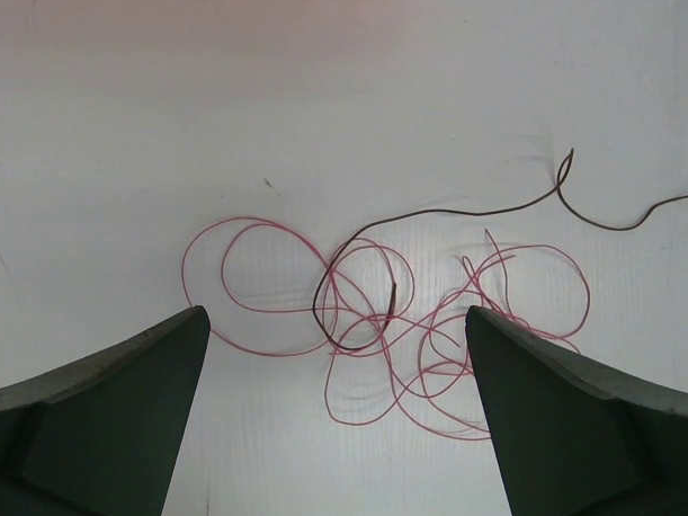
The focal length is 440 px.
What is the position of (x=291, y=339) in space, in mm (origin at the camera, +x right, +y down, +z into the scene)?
(-39, 57, 306)

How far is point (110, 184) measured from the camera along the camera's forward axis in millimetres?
297

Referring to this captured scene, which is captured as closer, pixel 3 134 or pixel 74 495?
pixel 74 495

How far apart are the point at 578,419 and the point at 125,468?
0.092 meters

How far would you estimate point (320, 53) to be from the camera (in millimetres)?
310

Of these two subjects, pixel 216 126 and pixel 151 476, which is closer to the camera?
pixel 151 476

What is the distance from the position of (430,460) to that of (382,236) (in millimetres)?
164

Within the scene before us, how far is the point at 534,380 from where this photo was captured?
98 millimetres

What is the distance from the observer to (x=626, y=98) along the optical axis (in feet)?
1.075

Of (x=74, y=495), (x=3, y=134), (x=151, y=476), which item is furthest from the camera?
(x=3, y=134)

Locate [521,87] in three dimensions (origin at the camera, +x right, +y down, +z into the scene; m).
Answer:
(0.128, -0.123, 0.321)

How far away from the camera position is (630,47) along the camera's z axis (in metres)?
0.328

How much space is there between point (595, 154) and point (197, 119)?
0.943ft

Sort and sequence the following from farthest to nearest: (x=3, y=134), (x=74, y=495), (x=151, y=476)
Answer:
(x=3, y=134)
(x=151, y=476)
(x=74, y=495)

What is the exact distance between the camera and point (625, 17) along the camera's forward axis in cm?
32.8

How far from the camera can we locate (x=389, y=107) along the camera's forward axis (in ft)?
1.028

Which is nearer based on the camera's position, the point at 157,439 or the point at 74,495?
the point at 74,495

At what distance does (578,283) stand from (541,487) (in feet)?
0.863

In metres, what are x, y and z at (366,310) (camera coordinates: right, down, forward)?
(0.014, 0.037, 0.310)

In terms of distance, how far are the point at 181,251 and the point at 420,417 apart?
205mm

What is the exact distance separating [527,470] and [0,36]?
38.9 centimetres

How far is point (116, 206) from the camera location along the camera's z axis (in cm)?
29.7

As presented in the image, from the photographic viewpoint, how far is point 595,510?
0.075 m
